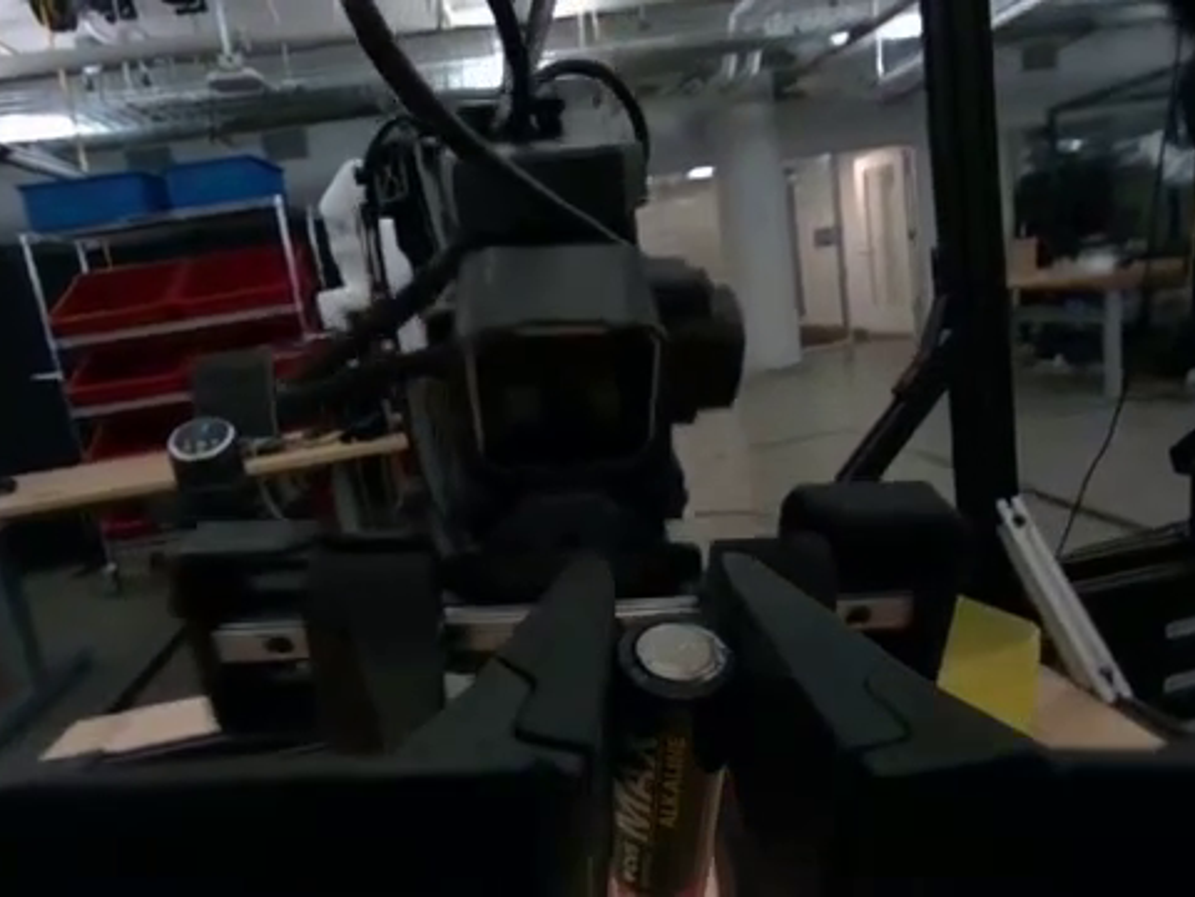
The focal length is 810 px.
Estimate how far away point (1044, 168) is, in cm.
489.8
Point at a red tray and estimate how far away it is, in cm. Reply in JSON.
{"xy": [115, 297], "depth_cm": 369.7}
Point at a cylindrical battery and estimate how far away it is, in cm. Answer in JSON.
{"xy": [675, 656], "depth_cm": 8.7}
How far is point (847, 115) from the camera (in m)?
5.210
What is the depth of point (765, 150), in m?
5.269
